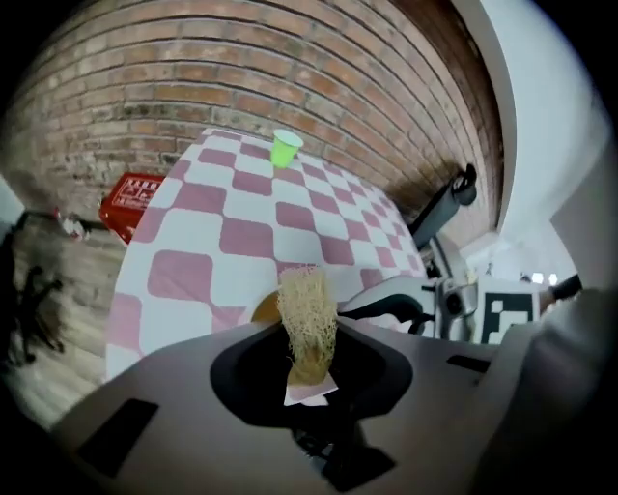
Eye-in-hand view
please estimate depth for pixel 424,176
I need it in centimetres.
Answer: Roughly 58.4 cm
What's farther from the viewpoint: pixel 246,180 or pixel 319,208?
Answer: Pixel 319,208
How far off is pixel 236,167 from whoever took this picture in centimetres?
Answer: Roughly 28.1 cm
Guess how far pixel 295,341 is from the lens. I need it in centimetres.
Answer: Roughly 7.6 cm
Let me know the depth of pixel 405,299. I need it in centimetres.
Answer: Roughly 13.3 cm
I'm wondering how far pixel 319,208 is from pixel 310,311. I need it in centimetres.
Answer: Roughly 29.3 cm
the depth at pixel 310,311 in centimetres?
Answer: Roughly 8.2 cm
